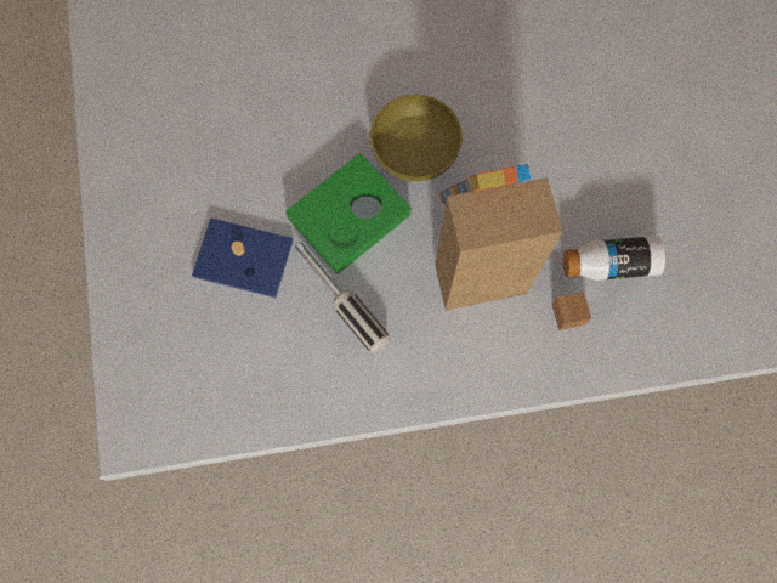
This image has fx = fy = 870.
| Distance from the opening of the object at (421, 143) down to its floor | 2.5cm |
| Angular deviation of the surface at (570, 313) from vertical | 89° |
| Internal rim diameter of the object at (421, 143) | 9.9cm |
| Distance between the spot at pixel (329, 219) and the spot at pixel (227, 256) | 12.1cm |
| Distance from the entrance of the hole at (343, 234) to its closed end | 0.4cm |
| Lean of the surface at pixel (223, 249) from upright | 90° |
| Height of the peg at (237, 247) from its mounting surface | 1.0cm |
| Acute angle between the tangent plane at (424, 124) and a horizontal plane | 1° |
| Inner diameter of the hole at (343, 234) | 3.4cm |
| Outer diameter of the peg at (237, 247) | 1.3cm |
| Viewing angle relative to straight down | 16° |
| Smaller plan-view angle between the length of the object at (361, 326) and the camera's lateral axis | 51° |
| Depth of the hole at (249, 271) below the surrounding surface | 0.7cm |
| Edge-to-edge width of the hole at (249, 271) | 1.2cm |
